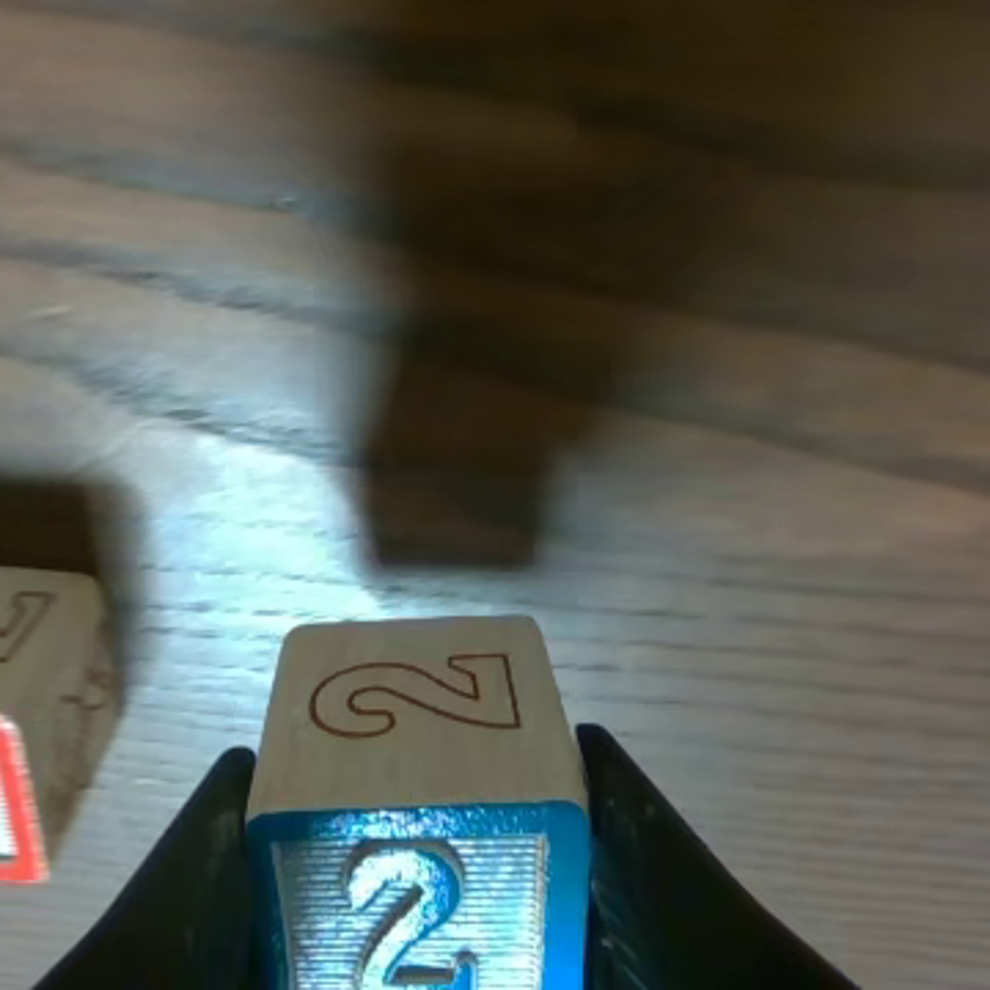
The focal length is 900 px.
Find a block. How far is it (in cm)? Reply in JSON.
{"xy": [416, 796], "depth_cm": 7.9}
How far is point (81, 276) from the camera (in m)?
0.11
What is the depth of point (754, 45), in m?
0.09
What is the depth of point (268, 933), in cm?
8.2
